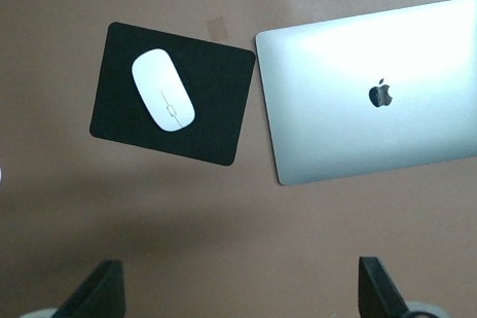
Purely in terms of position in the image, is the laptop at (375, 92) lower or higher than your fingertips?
Higher
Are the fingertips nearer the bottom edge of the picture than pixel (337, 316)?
No
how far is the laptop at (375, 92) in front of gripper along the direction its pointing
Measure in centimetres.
37 centimetres
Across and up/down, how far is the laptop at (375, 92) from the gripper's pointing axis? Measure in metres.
Right by 0.15 metres, up by 0.06 metres
